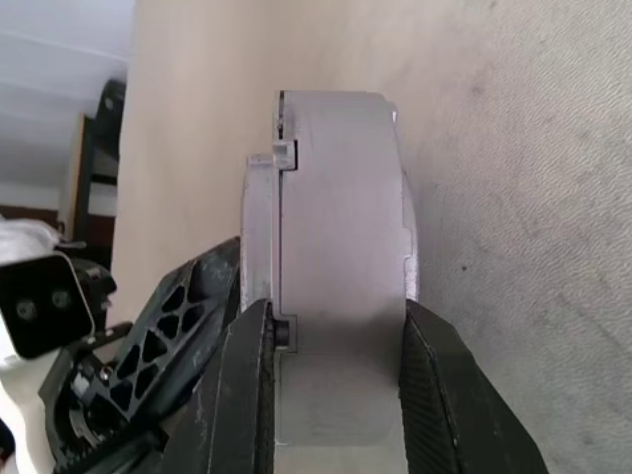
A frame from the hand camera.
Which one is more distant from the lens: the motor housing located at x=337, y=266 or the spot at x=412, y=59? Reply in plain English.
For the motor housing located at x=337, y=266 versus the spot at x=412, y=59, the deeper object is the spot at x=412, y=59.
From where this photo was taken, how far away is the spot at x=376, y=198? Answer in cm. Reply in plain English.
From where the picture was taken, the spot at x=376, y=198 is about 9.7 centimetres away.
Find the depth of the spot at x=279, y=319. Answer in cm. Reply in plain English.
Measured from the camera, the spot at x=279, y=319 is 9.4 centimetres away.
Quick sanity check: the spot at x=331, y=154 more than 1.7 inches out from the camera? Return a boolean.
true
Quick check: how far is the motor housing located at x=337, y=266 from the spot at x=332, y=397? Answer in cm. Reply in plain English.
The estimated distance from the spot at x=332, y=397 to the motor housing located at x=337, y=266 is 2.4 centimetres.
